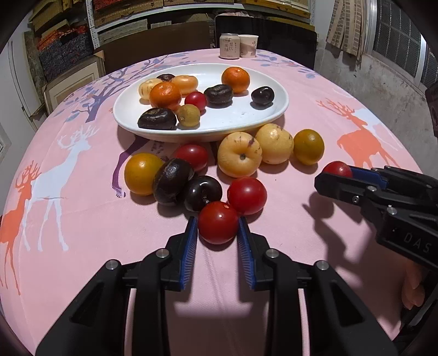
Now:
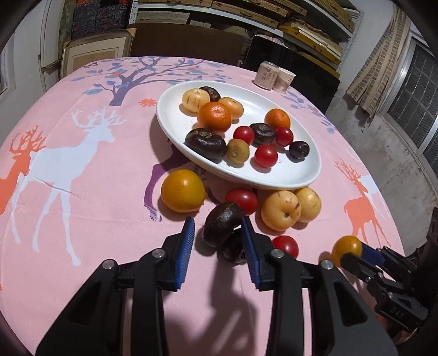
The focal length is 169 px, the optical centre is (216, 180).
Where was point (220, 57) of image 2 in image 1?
[191, 47]
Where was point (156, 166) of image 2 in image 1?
[122, 154]
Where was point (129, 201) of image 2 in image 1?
[101, 188]
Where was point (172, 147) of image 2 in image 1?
[133, 134]
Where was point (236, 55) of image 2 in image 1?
[206, 40]
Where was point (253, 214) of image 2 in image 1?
[213, 168]
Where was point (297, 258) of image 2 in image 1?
[278, 205]
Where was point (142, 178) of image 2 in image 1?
[111, 167]
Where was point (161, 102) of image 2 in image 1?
[117, 103]
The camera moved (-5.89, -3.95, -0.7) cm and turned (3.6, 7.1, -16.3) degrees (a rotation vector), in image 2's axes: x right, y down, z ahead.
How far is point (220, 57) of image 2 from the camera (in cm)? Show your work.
Same point in image 1: (191, 47)
Lens distortion: too large to triangulate
Depth ≈ 102.7 cm
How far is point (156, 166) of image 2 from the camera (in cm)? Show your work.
Same point in image 1: (122, 154)
Lens distortion: too large to triangulate
Depth ≈ 17.5 cm
